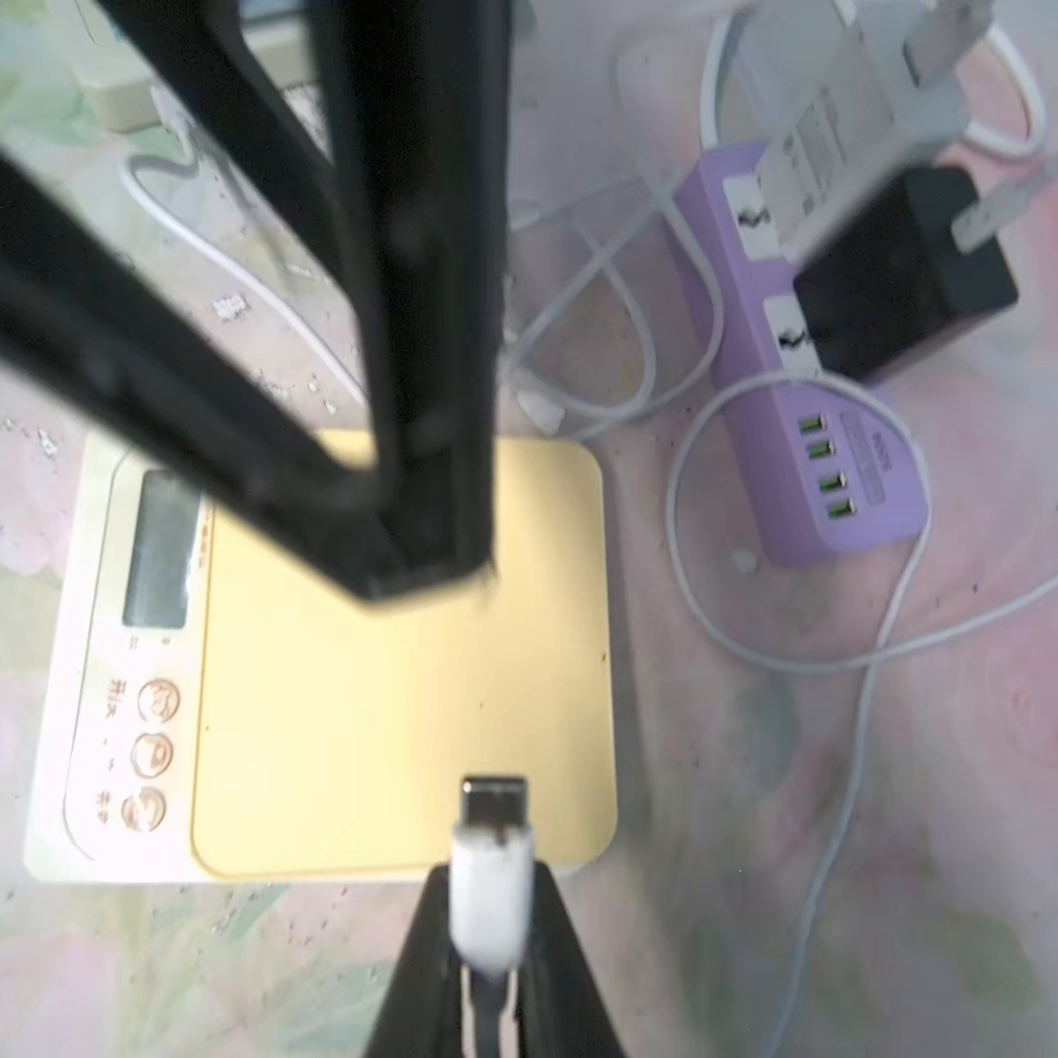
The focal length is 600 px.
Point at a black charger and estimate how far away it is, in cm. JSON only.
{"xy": [892, 292], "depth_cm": 19.5}
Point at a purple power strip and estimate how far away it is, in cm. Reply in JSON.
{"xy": [822, 457], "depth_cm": 22.4}
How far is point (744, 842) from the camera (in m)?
0.223
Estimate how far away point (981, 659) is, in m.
0.253
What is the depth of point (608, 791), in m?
0.187
